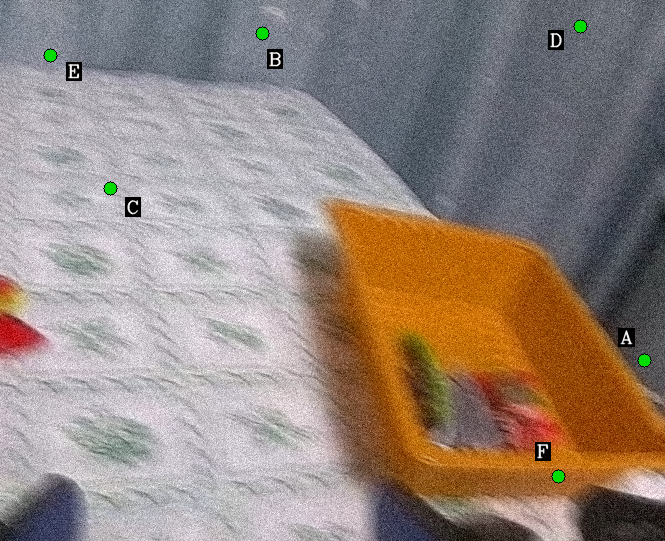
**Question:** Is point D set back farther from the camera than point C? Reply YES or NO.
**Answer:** YES

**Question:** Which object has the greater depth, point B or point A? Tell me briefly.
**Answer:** point A

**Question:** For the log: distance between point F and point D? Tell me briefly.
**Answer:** About 1.097 meters, straight-line.

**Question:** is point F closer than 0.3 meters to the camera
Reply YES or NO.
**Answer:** NO

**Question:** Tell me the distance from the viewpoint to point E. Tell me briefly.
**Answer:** About 0.808 meters from the camera.

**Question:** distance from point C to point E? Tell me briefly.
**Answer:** roughly 0.358 meters

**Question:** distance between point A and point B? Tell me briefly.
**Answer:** Just about 1.048 meters.

